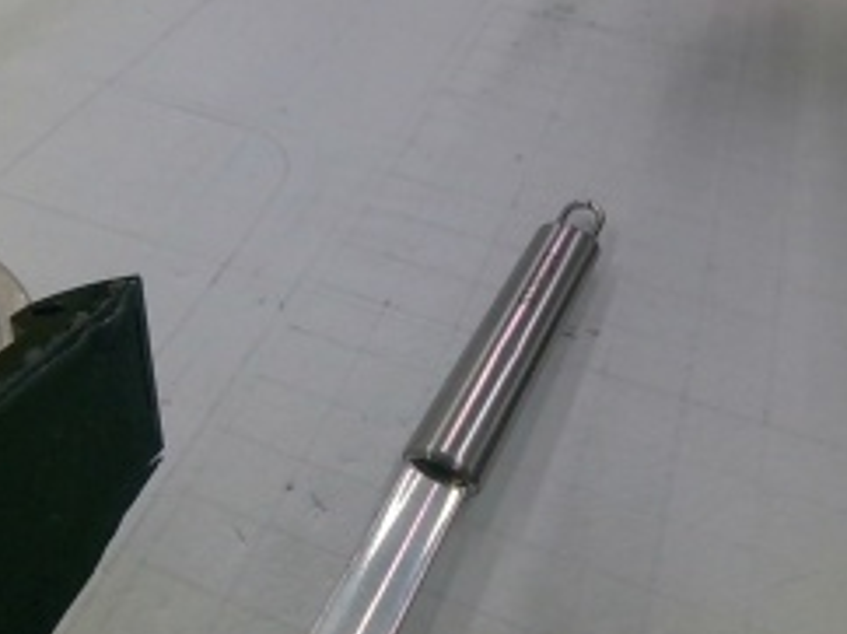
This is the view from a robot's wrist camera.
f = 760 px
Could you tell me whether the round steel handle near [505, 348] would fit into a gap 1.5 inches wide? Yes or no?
Yes.
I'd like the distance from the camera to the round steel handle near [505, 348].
8.7 inches.
